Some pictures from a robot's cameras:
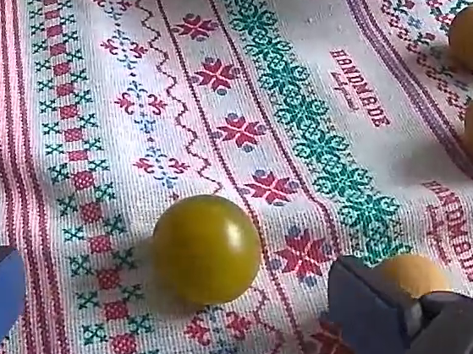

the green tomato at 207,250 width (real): 2.9 centimeters
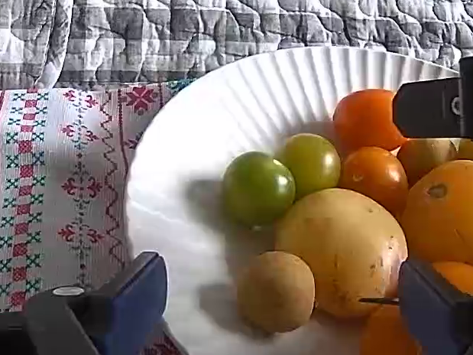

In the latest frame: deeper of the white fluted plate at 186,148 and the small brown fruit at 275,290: The white fluted plate
